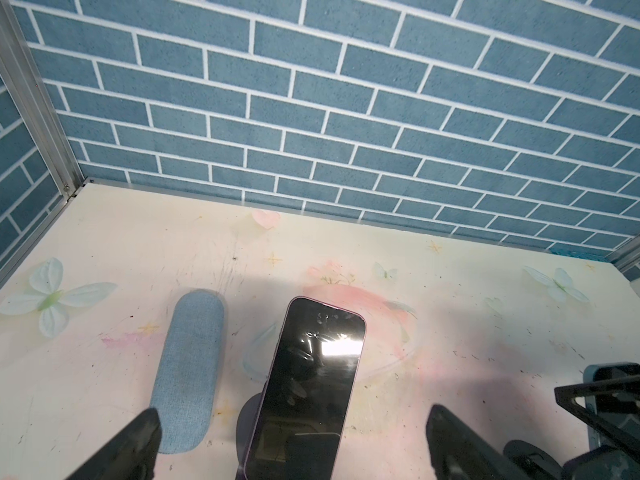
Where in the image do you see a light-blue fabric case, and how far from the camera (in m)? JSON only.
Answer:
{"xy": [187, 369], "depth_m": 0.255}

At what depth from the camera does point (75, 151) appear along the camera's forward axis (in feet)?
1.44

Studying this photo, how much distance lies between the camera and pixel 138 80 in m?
0.38

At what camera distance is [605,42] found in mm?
419

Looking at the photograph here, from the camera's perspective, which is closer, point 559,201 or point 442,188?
point 442,188

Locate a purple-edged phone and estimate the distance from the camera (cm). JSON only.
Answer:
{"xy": [312, 373], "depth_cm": 21.9}

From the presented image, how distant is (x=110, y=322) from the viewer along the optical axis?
0.968 feet

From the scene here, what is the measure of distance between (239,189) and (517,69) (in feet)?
1.51

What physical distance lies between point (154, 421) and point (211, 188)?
1.596ft

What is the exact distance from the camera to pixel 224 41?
0.37 meters

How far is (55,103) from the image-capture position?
1.281ft

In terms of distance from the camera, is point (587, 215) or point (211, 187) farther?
point (587, 215)

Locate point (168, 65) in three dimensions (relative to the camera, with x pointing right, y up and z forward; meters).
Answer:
(-0.216, 0.229, 0.377)

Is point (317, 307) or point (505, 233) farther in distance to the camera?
point (505, 233)

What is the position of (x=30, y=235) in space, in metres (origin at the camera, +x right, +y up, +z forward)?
(-0.474, 0.009, 0.392)

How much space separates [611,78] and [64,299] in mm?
790

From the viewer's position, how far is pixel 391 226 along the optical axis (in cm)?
59.7

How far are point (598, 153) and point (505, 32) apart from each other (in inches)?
11.50

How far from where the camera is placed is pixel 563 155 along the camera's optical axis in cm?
52.6
